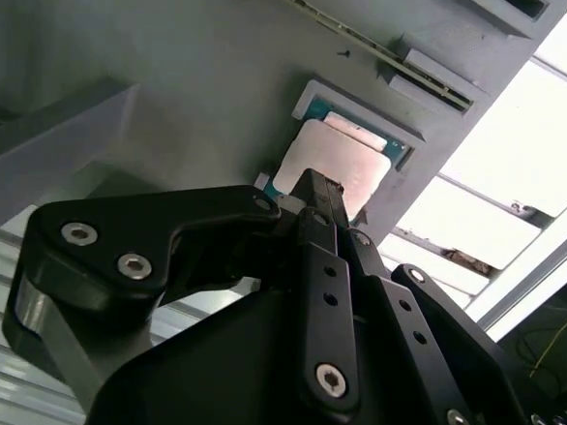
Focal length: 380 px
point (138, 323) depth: 7.3 cm
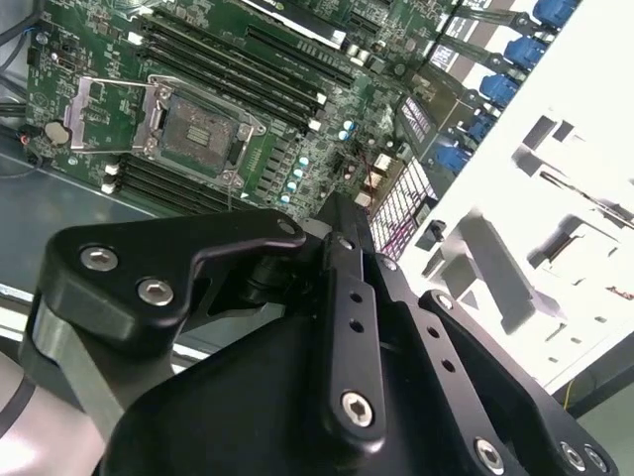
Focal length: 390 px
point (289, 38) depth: 29.8 cm
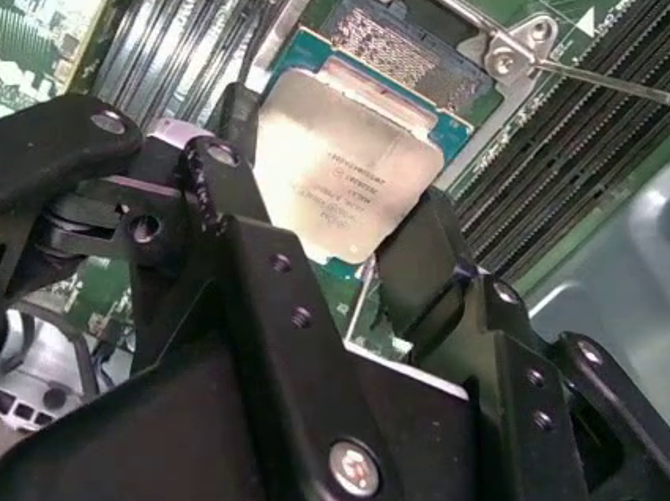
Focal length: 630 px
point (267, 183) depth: 14.6 cm
